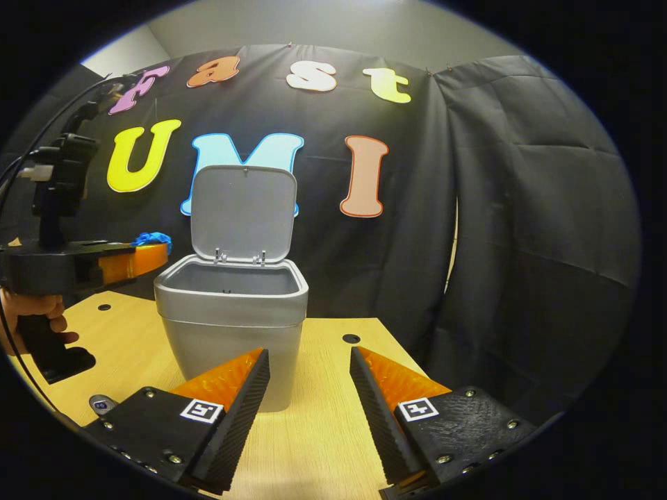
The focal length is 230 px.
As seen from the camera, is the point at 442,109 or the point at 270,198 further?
the point at 442,109

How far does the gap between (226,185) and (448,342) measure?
893mm

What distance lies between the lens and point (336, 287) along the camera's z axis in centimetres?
73.1

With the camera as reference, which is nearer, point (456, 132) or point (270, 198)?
point (270, 198)

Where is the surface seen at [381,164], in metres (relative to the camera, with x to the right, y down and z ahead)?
(0.164, -0.318, 0.664)

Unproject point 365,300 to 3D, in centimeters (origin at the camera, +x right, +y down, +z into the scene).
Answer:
(11.9, 20.4, 77.2)

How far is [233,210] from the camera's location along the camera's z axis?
35.1 cm

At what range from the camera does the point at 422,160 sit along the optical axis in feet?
2.276

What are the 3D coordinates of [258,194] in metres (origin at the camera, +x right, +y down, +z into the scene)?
(-0.127, -0.111, 0.355)

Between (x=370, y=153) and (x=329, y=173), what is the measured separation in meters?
0.164

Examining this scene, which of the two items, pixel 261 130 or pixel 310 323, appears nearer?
pixel 261 130

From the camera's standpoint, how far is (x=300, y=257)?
0.657m

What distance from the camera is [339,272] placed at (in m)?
0.721

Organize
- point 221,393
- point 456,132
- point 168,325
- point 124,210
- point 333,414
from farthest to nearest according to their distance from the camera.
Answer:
point 456,132
point 124,210
point 333,414
point 168,325
point 221,393

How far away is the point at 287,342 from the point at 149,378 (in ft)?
1.126

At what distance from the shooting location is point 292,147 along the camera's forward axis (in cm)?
57.0

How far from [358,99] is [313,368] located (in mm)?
939

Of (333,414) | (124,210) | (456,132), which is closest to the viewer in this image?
(333,414)

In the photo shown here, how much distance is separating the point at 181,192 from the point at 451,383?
4.000ft

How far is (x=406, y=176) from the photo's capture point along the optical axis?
699 millimetres

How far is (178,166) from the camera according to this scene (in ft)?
1.636

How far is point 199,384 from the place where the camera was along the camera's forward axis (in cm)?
7.7

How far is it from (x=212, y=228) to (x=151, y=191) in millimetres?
401
